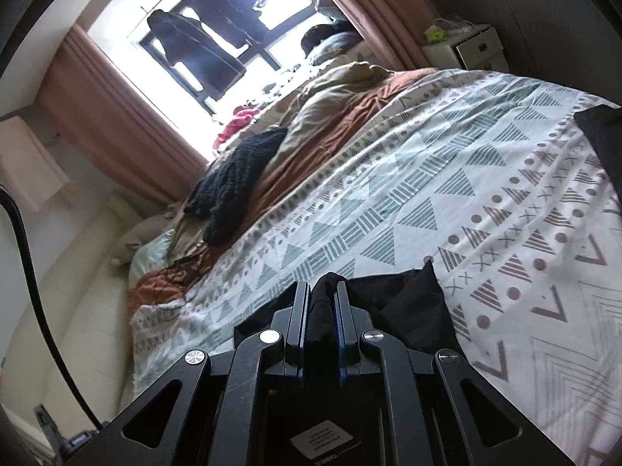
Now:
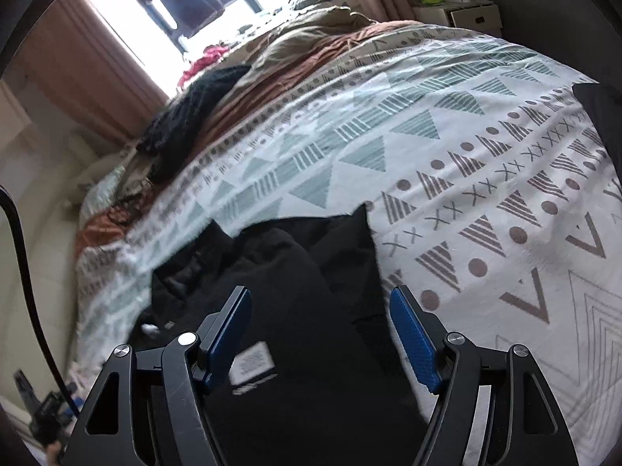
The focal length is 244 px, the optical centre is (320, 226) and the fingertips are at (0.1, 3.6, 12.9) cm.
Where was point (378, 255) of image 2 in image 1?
[445, 297]
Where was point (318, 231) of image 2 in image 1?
[396, 286]
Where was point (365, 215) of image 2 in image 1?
[431, 267]
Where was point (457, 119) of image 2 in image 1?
[486, 174]
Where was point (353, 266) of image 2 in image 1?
[428, 307]
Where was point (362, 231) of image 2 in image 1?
[431, 280]
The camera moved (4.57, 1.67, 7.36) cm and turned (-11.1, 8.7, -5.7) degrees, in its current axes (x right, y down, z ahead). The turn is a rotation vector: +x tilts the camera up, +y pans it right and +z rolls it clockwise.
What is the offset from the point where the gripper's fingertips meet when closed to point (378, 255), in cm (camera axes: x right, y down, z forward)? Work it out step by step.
Match in image 1: (445, 297)
Lens distortion: too large to triangulate
Depth by eye ≈ 20.6 cm
Right of the camera ≈ 5.1 cm
Down from the camera ≈ 2.5 cm
From the fingertips = (right, down, depth) − fingertips = (5.1, 2.5, 20.6) − (0.1, 3.6, 12.9) = (5.0, -1.1, 7.7) cm
Between the fingers? no
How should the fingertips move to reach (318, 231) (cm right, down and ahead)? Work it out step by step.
Match in image 1: (396, 286)
Lens distortion: too large to triangulate
Depth by eye ≈ 23.4 cm
Right of the camera = (x − centre x) × depth ÷ focal length = (318 − 320) × 23.4 ÷ 244 = -0.2 cm
Down from the camera = (y − centre y) × depth ÷ focal length = (231 − 226) × 23.4 ÷ 244 = 0.5 cm
From the fingertips = (right, down, depth) − fingertips = (-0.2, 0.5, 23.4) − (0.1, 3.6, 12.9) = (-0.3, -3.1, 10.5) cm
Between the fingers? no
